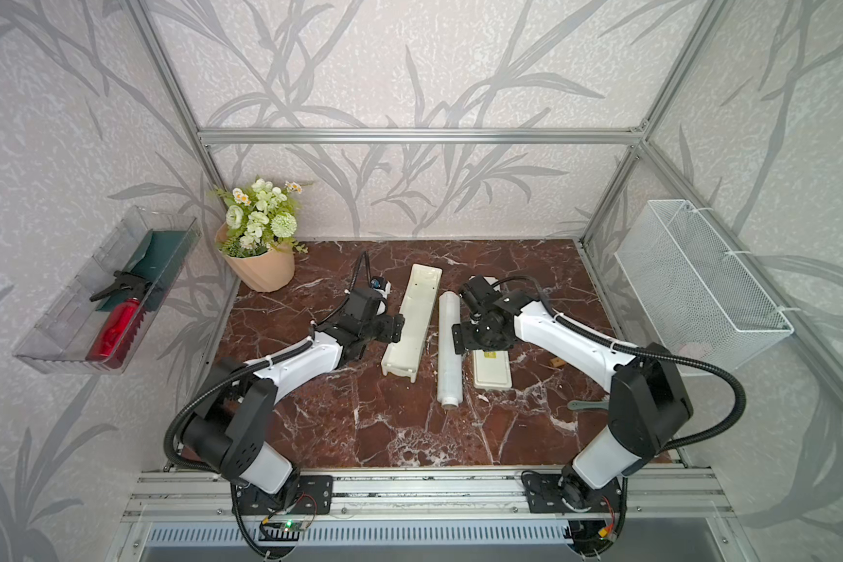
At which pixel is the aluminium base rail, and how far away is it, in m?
(653, 496), 0.764 m
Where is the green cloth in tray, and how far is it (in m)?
(155, 263), 0.740 m
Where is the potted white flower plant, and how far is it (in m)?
(256, 235), 0.885 m
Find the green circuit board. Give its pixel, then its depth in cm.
(291, 525), 72.0 cm
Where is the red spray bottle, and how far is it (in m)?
(119, 328), 0.596 m
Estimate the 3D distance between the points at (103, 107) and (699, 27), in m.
1.23
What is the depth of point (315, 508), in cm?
72.8
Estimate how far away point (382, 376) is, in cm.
92.1
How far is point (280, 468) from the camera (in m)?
0.62
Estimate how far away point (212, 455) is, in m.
0.44
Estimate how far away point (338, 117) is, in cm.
94.6
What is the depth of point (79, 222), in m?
0.63
